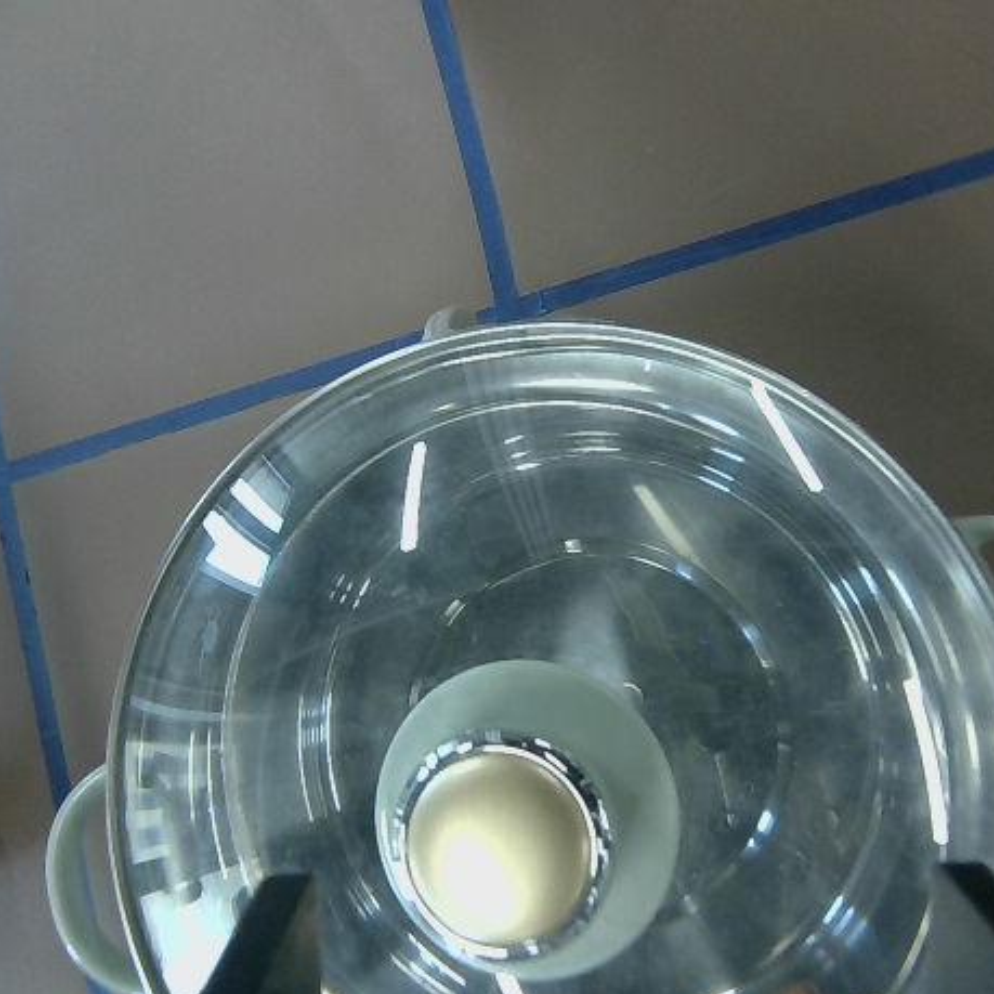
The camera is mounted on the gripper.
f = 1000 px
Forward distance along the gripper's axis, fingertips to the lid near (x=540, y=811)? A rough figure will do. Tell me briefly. 0.04 metres along the approach axis.
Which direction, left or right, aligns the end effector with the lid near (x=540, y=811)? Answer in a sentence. I'd say left.
